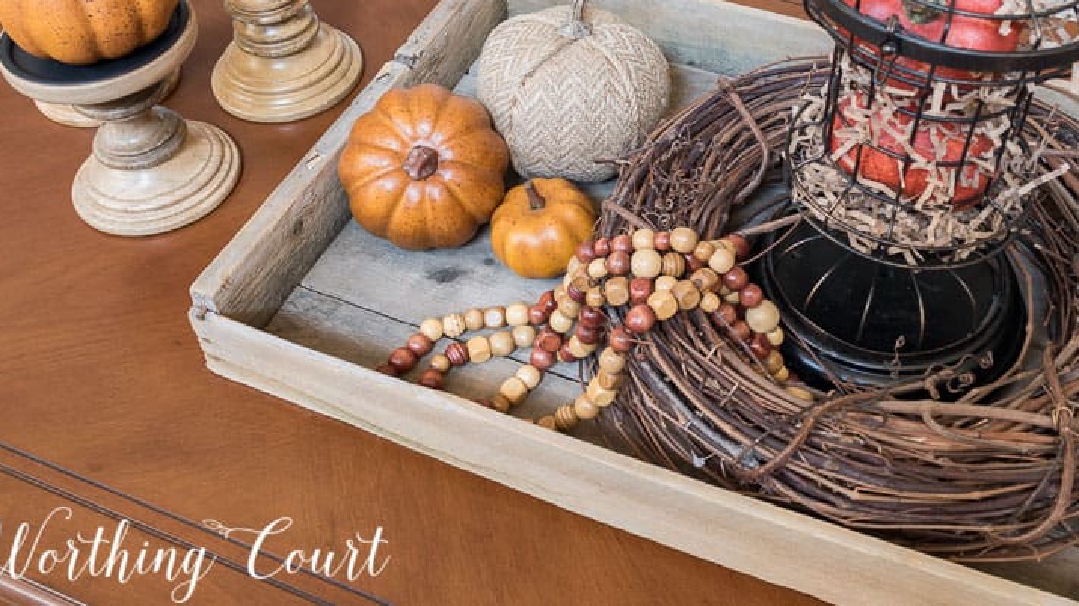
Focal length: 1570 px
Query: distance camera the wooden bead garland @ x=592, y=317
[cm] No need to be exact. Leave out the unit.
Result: 95
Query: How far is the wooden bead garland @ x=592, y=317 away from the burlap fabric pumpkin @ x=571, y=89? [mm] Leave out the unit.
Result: 173
